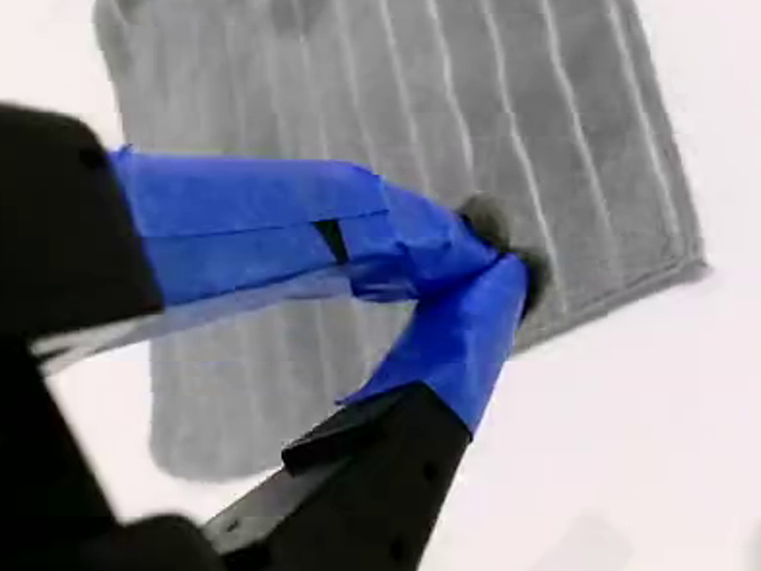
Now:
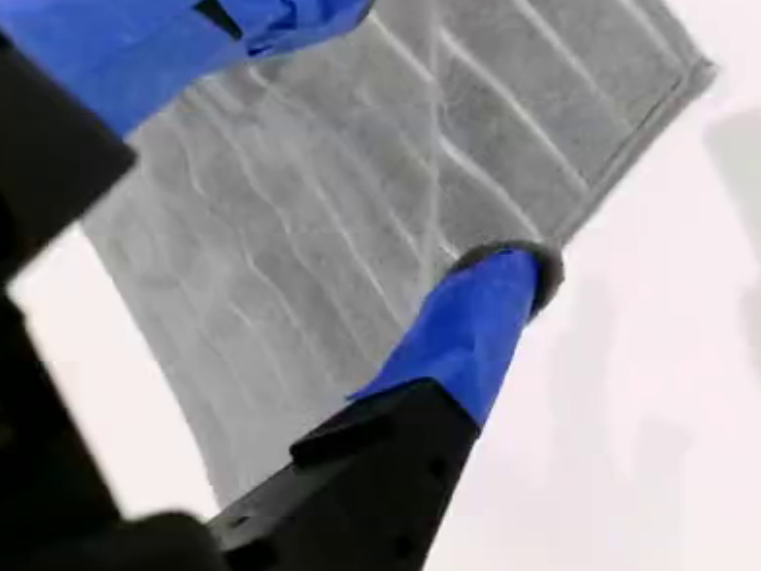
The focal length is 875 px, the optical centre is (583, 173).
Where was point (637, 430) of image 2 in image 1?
[534, 488]
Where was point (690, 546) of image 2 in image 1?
out of view
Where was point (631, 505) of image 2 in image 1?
[509, 555]
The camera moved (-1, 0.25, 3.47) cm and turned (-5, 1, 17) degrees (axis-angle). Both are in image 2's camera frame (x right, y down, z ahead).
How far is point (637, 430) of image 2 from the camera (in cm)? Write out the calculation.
In image 1: (534, 488)
Lens distortion: small
With the camera's turn undone = (534, 488) rotated by (5, -1, -17) degrees = (601, 408)
Parallax in x = 601 - 637 = -36 px
Pixels from centre = 601 - 583 = 18 px
Depth = (focal length * move right - pixels from centre * move ahead) / parallax = (875 * (-1) - 18 * 3.47) / (-36) = (-875 - 62.46) / (-36) = -937.46 / (-36) = 26.0 cm
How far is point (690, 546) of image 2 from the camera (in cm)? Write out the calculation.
In image 1: out of view, so can't triangulate
Depth ≈ 25.5 cm
